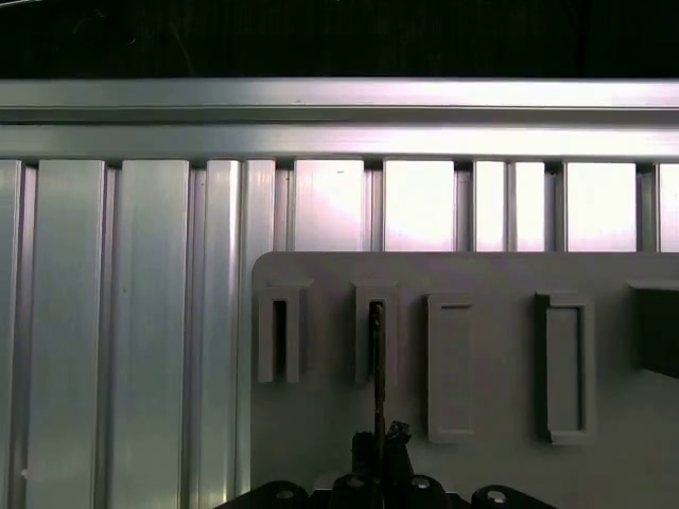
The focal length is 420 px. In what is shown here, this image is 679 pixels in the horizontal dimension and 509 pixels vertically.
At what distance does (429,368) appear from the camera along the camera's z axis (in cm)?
16.6

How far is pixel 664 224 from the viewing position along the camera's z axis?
182mm

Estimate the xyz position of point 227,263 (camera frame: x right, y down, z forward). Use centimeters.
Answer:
(-4.9, 0.1, 18.5)

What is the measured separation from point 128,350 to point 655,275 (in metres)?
0.23

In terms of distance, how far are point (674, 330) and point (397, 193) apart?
0.12m

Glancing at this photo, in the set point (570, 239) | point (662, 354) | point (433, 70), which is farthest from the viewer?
point (433, 70)

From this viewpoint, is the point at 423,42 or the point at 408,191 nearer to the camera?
the point at 408,191

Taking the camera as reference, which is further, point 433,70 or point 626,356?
point 433,70

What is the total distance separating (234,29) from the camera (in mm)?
972

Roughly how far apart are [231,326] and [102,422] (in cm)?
7.3

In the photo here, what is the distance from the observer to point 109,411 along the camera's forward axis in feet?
0.61

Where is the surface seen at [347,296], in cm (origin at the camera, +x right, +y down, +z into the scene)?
(0.4, 1.5, 17.7)

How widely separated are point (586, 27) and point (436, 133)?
1.05m

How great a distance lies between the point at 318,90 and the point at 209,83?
49mm

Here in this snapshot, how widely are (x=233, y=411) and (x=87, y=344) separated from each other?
72mm

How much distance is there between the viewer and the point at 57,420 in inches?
7.28

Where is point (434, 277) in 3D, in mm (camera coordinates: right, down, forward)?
(40, 7, 176)

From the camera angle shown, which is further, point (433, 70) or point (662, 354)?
point (433, 70)

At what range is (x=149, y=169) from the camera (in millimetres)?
187

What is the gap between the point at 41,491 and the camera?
18.5cm

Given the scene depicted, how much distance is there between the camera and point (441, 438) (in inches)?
6.48

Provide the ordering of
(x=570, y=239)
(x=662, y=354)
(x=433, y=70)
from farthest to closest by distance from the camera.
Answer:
(x=433, y=70) > (x=570, y=239) > (x=662, y=354)

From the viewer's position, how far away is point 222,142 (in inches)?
7.31
